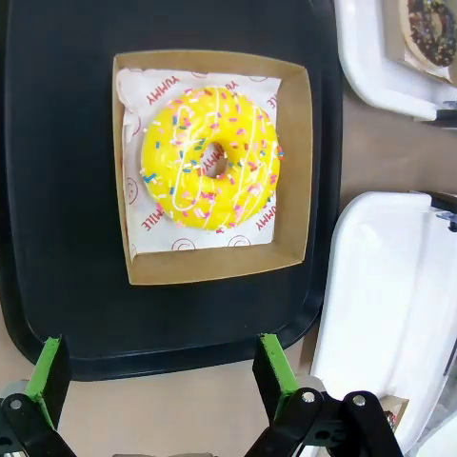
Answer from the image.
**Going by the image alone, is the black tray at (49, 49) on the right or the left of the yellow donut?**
Left

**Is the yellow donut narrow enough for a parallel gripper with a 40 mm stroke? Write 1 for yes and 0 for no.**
0

